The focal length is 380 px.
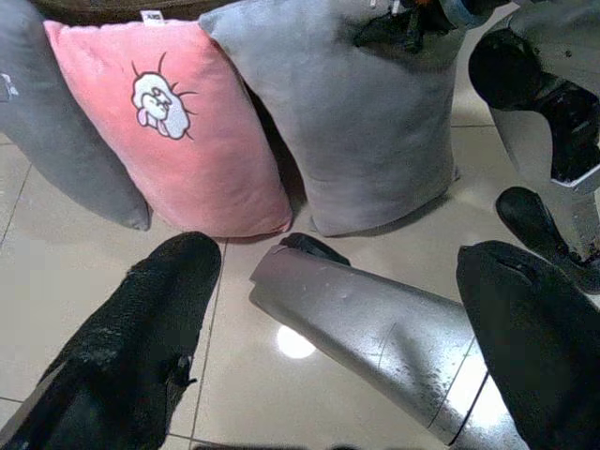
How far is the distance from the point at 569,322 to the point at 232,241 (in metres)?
0.686

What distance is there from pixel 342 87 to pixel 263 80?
8.6 cm

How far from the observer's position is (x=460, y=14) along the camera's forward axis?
12.52 inches

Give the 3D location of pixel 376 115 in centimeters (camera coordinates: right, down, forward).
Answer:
(8.4, -12.6, 43.8)

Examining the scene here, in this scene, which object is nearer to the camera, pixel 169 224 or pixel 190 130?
pixel 190 130

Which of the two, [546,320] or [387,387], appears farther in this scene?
[387,387]

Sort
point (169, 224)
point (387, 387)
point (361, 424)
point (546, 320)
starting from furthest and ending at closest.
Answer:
point (169, 224), point (361, 424), point (387, 387), point (546, 320)

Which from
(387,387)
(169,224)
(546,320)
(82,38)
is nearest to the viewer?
(546,320)

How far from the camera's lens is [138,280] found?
0.073 m

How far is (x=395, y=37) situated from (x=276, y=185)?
0.298 metres

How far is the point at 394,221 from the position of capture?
0.684 m

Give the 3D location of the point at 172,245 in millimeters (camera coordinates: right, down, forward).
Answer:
(-30, 5, 88)

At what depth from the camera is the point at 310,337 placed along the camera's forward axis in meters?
0.246

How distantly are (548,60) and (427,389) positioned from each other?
329mm

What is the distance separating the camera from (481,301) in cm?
9.0

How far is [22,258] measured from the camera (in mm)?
831

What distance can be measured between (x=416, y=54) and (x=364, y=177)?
0.189m

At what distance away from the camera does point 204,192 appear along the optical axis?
0.565m

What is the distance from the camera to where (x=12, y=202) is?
2.913ft

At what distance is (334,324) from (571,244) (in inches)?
18.91

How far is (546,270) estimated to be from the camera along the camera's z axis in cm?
7.6

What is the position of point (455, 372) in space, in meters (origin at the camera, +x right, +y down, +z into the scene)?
(0.068, 0.067, 0.172)
